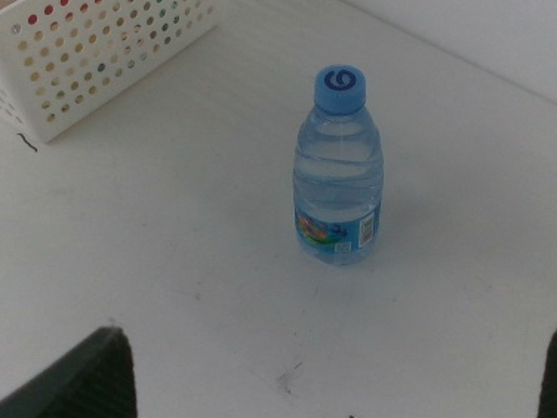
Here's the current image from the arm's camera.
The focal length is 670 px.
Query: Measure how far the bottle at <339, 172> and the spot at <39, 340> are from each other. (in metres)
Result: 0.254 metres
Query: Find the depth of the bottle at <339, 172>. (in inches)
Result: 17.3 inches
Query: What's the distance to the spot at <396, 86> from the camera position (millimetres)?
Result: 654 millimetres
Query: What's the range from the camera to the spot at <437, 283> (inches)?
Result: 20.2 inches
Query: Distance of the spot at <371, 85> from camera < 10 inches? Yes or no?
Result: no
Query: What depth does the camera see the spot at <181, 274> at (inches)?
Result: 20.8 inches
